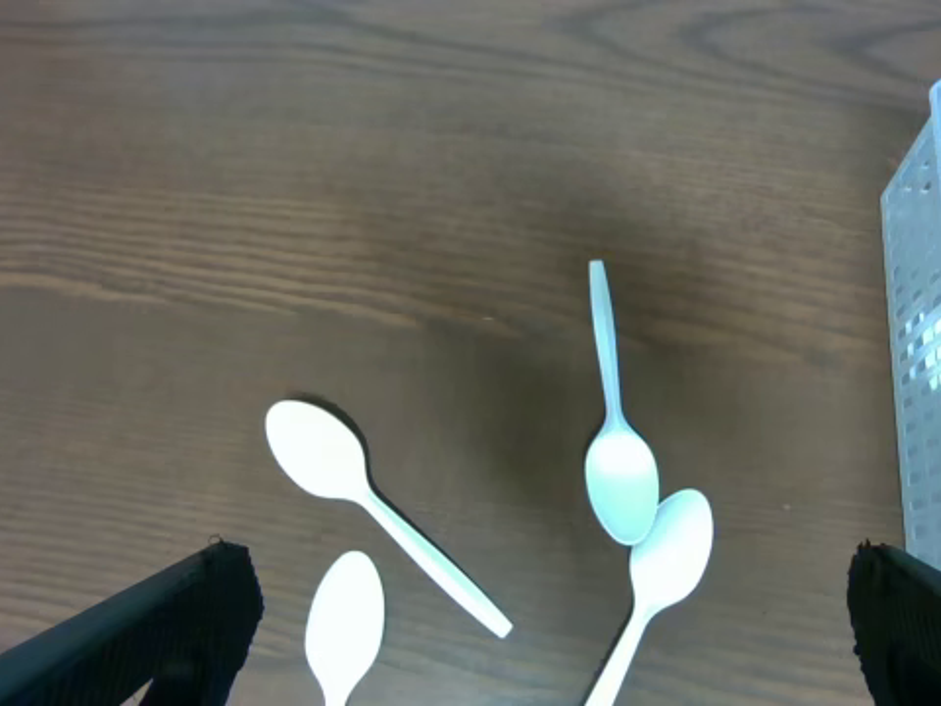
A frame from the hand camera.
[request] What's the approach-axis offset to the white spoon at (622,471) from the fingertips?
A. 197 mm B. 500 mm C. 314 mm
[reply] A
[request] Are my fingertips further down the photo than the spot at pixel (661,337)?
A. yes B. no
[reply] A
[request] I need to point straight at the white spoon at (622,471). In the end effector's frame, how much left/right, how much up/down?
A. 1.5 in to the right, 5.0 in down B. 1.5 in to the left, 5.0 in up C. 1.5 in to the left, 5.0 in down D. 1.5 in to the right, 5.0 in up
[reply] A
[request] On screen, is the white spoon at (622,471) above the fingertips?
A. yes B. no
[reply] A
